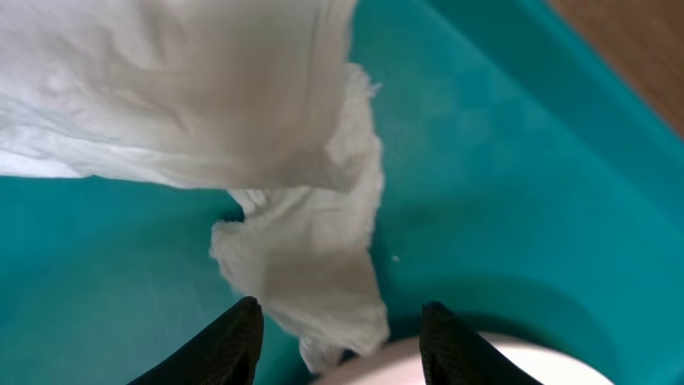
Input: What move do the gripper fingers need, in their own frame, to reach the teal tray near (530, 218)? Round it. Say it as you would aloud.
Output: right eight centimetres / up zero centimetres / forward five centimetres
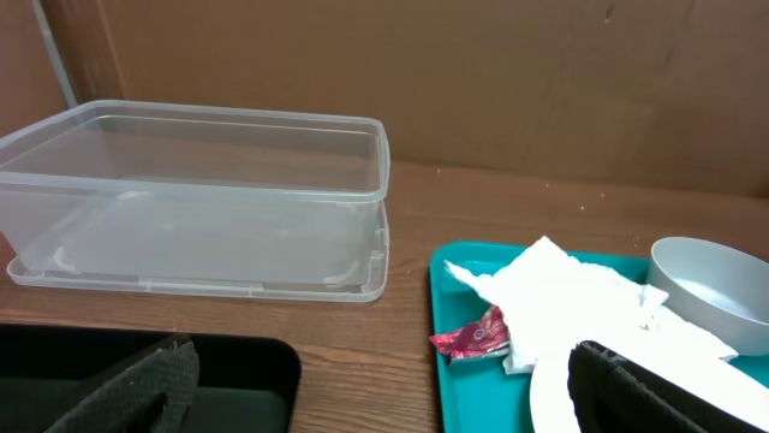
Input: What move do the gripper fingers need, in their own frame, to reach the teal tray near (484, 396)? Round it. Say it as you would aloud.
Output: right seven centimetres / down sixteen centimetres / forward twelve centimetres
